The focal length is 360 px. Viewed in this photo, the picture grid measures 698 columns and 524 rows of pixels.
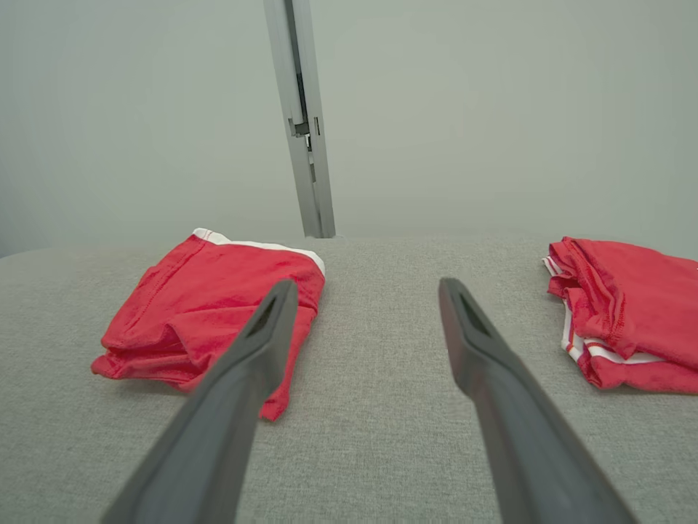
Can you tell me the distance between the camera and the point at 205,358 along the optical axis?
0.25 metres

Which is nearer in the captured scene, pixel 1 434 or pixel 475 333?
pixel 475 333

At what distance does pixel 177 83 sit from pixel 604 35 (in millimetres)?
804

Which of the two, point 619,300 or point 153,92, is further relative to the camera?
point 153,92

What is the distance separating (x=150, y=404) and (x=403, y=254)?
1.002 ft

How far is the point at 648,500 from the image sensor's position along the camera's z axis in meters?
0.19

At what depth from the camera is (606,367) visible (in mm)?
243

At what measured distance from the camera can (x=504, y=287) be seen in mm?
363

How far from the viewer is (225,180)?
2.699ft

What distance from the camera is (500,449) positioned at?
6.5 centimetres

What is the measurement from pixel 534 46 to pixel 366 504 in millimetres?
727

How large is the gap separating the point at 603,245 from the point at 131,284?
0.53m

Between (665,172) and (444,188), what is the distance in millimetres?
425

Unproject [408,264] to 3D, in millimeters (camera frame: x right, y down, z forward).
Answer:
(71, 3, 425)

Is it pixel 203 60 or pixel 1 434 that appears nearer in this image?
pixel 1 434

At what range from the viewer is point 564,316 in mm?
319

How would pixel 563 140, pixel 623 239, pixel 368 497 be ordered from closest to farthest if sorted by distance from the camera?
pixel 368 497 → pixel 563 140 → pixel 623 239

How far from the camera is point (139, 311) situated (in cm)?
29.5

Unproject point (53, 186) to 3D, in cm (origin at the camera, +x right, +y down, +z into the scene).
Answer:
(-75.4, -19.2, 90.1)

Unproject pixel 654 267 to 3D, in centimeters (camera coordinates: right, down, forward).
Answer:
(29.2, 0.5, 33.3)

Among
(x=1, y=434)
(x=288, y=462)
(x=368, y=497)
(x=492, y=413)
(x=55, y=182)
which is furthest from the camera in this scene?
(x=55, y=182)

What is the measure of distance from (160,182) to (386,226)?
544 millimetres

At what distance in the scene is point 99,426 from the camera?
10.18 inches
